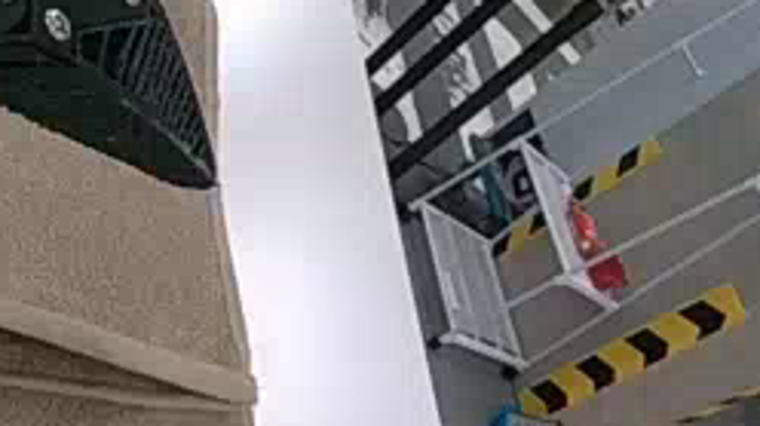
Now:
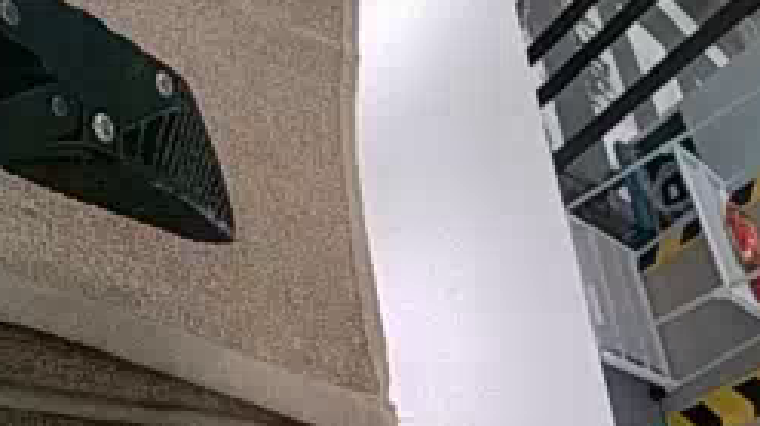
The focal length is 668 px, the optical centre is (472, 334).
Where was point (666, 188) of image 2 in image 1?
[517, 181]
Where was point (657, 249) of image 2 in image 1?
[509, 238]
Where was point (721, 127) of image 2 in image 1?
[565, 126]
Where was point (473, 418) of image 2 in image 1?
[316, 386]
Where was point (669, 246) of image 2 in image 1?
[519, 235]
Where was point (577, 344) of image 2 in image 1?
[403, 328]
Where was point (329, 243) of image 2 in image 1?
[198, 254]
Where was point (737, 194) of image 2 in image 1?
[578, 189]
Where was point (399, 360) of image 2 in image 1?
[256, 342]
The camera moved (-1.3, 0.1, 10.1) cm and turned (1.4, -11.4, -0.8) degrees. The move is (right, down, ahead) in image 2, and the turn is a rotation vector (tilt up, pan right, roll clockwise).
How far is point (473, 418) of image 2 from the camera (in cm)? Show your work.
Match in image 1: (316, 386)
Lens distortion: small
With the camera's turn undone = (316, 386) rotated by (-1.4, 11.4, 0.8) degrees = (451, 400)
Shift in x = 451 - 473 = -22 px
Pixels from centre = 451 - 472 = -21 px
Depth = (focal length · move right - pixels from centre · move ahead) / shift = (668 · (-1.3) - (-21) · 10.1) / (-22) = (-868.4 - (-212.1)) / (-22) = -656.3 / (-22) = 29.8 cm
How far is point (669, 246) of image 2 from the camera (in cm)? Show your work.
Match in image 1: (519, 235)
Lens distortion: small
With the camera's turn undone = (519, 235) rotated by (-1.4, 11.4, 0.8) degrees = (657, 250)
Shift in x = 657 - 669 = -12 px
Pixels from centre = 657 - 472 = 185 px
Depth = (focal length · move right - pixels from centre · move ahead) / shift = (668 · (-1.3) - 185 · 10.1) / (-12) = (-868.4 - 1868.5) / (-12) = -2736.9 / (-12) = 228.1 cm
